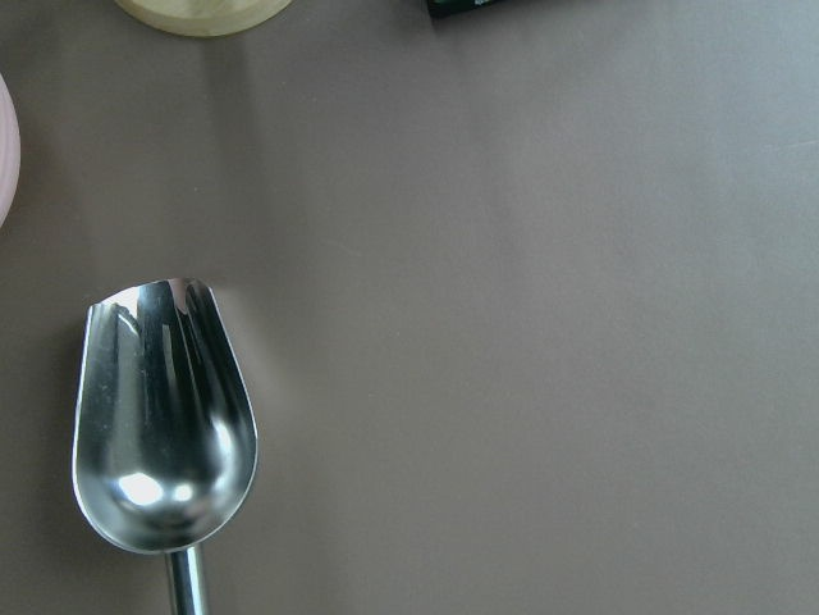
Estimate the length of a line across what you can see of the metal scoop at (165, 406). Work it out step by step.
True size ≈ 14.8 cm
Endpoints: (165, 281), (165, 552)
Size in the image = 552 - 281 = 271 px
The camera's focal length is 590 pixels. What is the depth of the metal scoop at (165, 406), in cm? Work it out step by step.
Depth = focal length × true size / size in the image = 590 × 14.8 / 271 = 32.2 cm
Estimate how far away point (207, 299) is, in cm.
33.5
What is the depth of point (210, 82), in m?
0.365
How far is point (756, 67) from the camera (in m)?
0.375
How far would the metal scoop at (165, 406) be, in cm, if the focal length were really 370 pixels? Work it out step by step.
Depth = focal length × true size / size in the image = 370 × 14.8 / 271 = 20.2 cm
